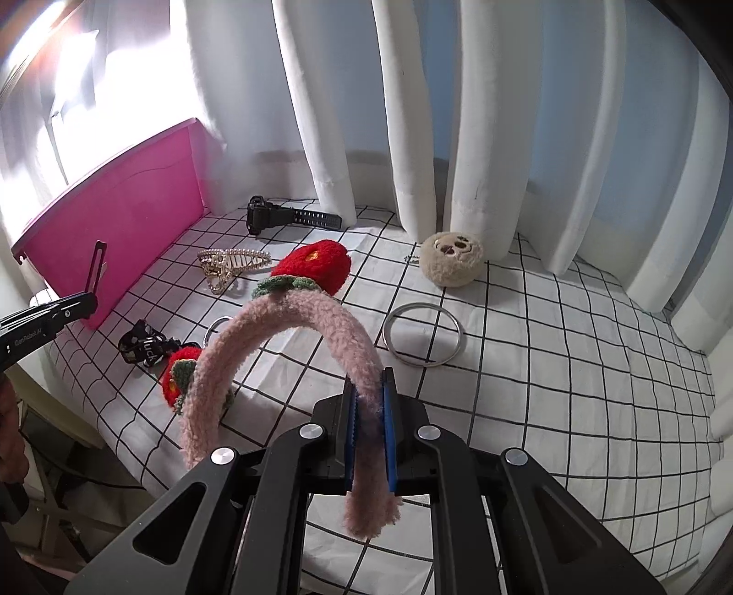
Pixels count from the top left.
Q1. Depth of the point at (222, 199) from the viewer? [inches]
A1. Roughly 16.4 inches.

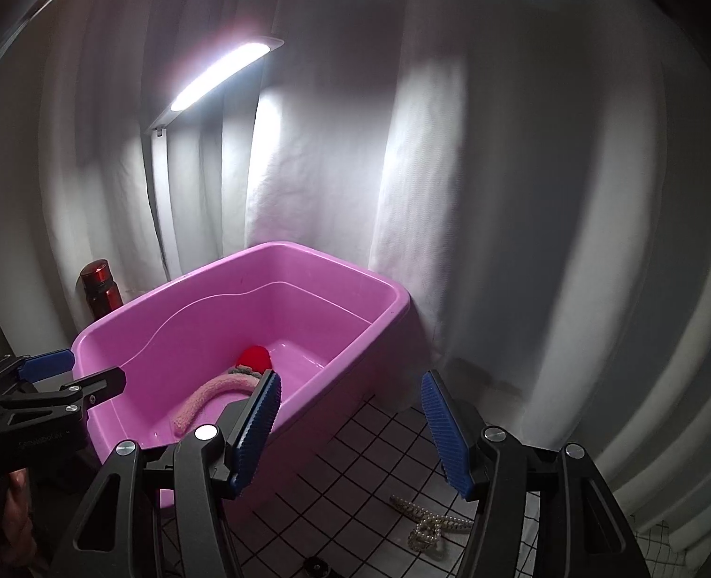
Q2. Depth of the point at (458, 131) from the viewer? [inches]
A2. Roughly 8.9 inches.

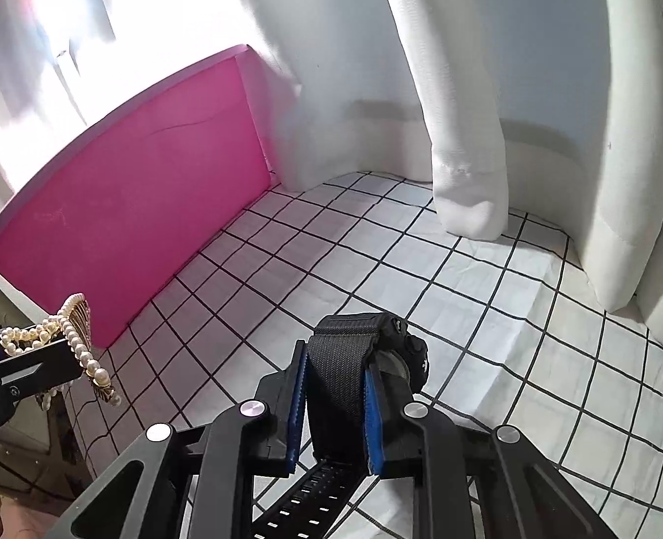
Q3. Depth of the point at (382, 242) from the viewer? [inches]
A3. Roughly 10.4 inches.

